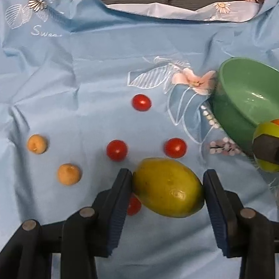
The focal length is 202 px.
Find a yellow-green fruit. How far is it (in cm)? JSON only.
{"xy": [168, 191], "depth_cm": 10.2}
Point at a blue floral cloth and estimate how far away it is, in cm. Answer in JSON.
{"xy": [71, 80], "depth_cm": 28.9}
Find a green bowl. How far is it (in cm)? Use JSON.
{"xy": [235, 80], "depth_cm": 37.3}
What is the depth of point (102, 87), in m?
0.298
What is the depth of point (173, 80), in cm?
34.2
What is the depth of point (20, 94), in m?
0.255
